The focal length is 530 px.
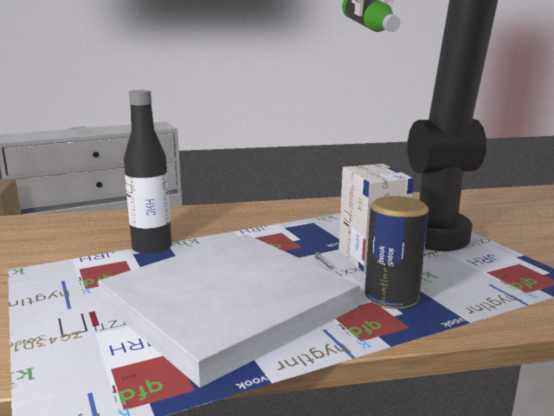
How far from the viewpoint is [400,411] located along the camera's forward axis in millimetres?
1699

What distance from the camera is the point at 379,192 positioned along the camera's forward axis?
69.1cm

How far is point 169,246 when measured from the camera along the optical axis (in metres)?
0.798

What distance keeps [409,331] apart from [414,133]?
32.6 centimetres

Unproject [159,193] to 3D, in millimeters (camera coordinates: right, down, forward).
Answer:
(-168, -20, 760)

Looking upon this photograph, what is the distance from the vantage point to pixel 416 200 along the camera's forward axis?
0.631 meters

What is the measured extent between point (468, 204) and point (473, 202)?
22 millimetres

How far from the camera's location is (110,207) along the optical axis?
236.0cm

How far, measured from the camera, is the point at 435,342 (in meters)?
0.568

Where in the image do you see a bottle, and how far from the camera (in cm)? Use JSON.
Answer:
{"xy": [146, 180], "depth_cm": 74.4}

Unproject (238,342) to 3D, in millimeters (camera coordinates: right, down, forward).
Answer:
(-37, 130, 513)

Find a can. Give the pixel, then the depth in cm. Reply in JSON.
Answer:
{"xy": [396, 251], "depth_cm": 60.5}

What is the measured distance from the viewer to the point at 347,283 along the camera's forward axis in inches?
24.76

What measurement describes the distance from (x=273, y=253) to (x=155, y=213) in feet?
0.609

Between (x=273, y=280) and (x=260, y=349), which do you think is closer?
(x=260, y=349)

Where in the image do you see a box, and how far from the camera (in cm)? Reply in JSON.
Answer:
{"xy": [226, 304], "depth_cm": 58.0}

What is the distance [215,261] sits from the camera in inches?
27.00

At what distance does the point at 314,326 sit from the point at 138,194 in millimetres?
325

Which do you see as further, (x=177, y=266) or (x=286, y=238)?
(x=286, y=238)

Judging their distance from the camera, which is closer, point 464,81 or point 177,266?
point 177,266
